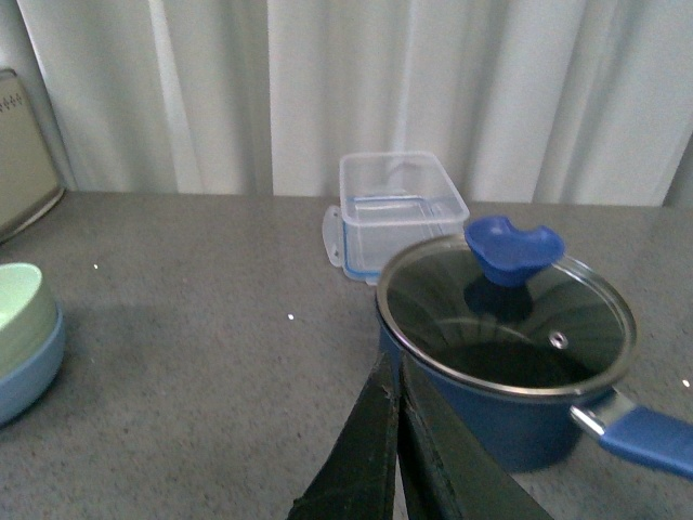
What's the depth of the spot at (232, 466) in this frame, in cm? 28.8 centimeters
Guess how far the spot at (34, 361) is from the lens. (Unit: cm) 29.4 centimeters
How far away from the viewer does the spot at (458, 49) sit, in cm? 54.5 centimeters
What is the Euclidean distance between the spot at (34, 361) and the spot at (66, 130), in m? 0.447 meters
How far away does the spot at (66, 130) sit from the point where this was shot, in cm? 60.9 centimeters
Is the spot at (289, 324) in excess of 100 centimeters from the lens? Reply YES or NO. NO
